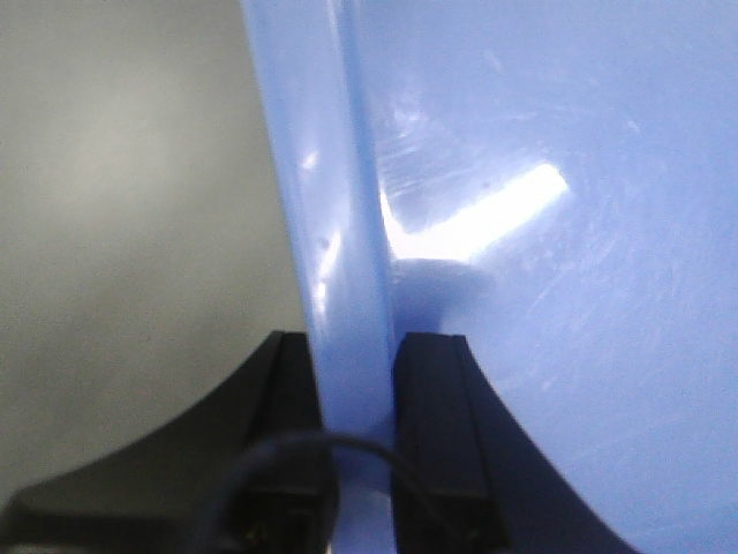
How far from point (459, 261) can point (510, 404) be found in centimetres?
4.4

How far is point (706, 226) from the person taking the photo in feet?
0.457

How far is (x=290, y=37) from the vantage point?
0.250ft

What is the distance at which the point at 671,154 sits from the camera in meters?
0.134

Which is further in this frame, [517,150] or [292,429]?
[517,150]

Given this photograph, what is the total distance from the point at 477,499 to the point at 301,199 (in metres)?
0.046

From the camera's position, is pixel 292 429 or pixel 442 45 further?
pixel 442 45

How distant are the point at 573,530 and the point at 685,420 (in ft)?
0.377

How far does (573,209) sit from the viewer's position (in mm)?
136

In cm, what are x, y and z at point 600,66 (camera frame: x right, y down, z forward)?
(5.4, -4.1, 12.8)

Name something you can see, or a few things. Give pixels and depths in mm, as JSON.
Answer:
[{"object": "blue tray", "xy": [552, 230], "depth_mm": 137}]

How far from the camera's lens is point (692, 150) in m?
0.134

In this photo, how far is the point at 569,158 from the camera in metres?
0.133

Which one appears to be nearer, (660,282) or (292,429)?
(292,429)

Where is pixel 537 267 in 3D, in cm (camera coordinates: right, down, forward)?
(4.5, 0.4, 14.0)

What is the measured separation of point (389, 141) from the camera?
0.425 feet

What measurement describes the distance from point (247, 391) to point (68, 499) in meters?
0.032

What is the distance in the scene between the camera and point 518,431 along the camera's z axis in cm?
8.2
